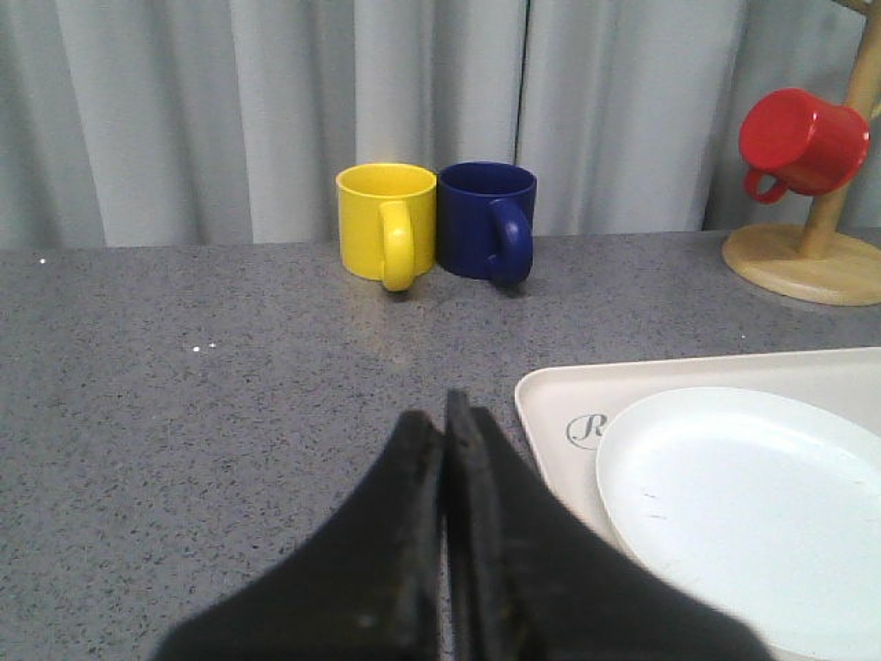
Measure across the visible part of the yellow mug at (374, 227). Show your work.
Real span ≈ 8.3 cm
Opposite edges: (340, 227), (434, 227)
Apparent span = 434 - 340 = 94 px
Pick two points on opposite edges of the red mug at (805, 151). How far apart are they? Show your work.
Real span ≈ 8.2 cm
Opposite edges: (798, 90), (810, 194)
Apparent span = √((810 - 798)² + (194 - 90)²) = 105 px
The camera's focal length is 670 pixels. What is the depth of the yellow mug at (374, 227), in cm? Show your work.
Depth = focal length · real span / apparent span = 670 · 8.3 / 94 = 59.2 cm
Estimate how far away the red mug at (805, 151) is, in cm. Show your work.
Depth = focal length · real span / apparent span = 670 · 8.2 / 105 = 52.3 cm
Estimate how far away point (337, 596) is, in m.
0.064
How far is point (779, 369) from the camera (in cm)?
48.4
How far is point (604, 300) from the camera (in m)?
0.575
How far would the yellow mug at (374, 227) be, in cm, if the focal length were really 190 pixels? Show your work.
Depth = focal length · real span / apparent span = 190 · 8.3 / 94 = 16.8 cm
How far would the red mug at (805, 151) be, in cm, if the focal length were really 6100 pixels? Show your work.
Depth = focal length · real span / apparent span = 6100 · 8.2 / 105 = 476.4 cm
